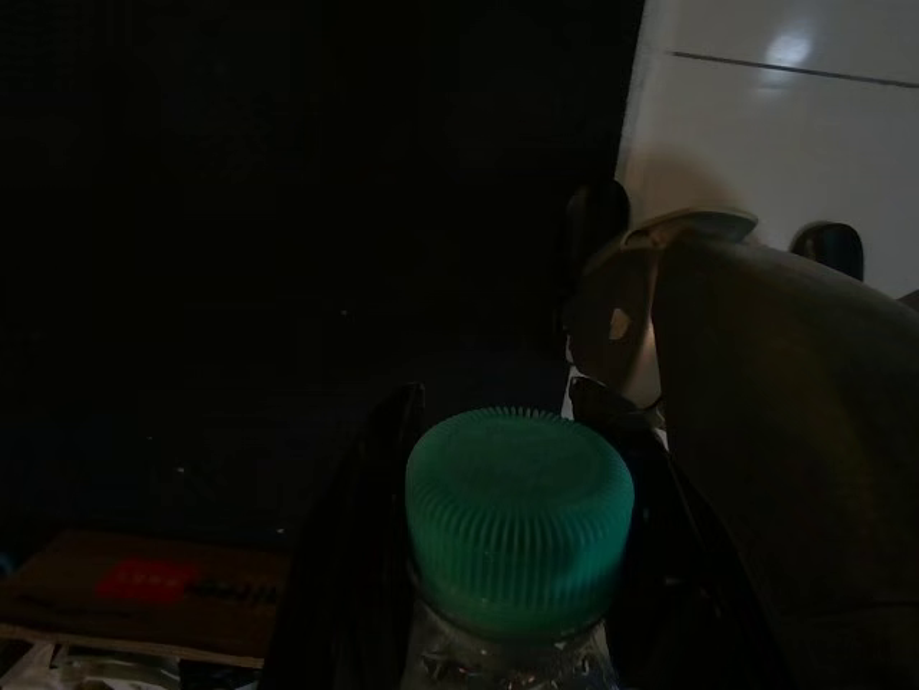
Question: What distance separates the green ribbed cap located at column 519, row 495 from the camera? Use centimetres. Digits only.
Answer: 6.9

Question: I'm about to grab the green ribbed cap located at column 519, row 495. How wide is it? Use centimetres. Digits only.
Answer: 2.7

